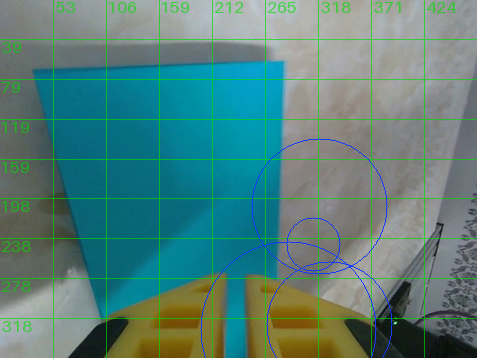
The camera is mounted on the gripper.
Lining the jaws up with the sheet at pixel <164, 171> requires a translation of 24 mm left and 31 mm up.
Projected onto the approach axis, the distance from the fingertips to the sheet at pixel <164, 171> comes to 21 mm.
